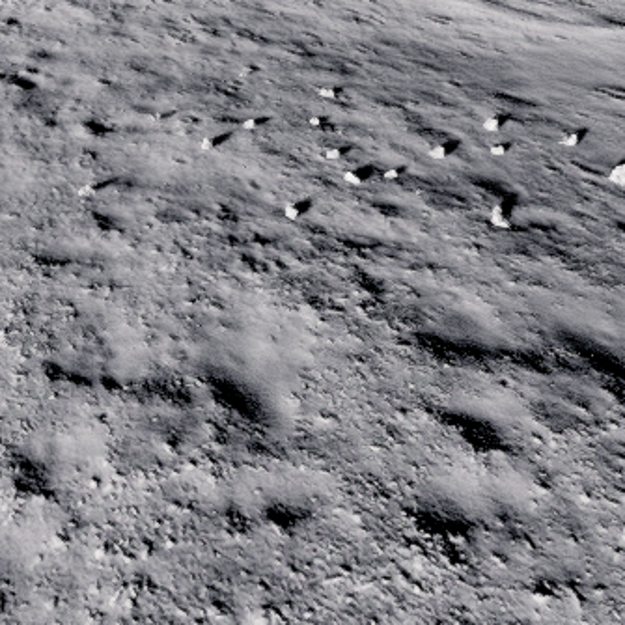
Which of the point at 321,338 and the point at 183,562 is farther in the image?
the point at 321,338

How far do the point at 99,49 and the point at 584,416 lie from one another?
1374cm

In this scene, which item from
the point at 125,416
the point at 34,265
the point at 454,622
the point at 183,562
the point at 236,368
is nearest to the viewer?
the point at 454,622

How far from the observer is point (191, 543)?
5132 millimetres

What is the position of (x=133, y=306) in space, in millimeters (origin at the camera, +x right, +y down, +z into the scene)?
(-2148, -100, 7290)

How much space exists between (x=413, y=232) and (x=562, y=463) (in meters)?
3.94

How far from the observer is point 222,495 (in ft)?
17.9

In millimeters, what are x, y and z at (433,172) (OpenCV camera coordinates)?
(2080, -2415, 9939)

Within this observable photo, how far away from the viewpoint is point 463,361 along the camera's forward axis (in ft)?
21.9

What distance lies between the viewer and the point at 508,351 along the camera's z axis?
22.3 feet

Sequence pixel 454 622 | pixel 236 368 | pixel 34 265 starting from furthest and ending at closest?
pixel 34 265 > pixel 236 368 > pixel 454 622

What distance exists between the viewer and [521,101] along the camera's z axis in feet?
40.9

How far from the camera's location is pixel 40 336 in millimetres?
6908

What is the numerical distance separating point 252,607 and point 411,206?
20.1 feet

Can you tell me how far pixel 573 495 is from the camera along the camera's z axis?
5.45 meters

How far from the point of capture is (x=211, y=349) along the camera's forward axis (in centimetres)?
677

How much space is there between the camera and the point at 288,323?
7094mm

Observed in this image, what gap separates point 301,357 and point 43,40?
12.8 m

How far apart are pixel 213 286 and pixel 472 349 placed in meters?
3.25

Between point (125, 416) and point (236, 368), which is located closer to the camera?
point (125, 416)

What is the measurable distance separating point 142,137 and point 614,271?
8.20m

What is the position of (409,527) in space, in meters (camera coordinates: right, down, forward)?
(0.82, 1.77, 5.23)

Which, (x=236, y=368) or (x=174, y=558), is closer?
(x=174, y=558)
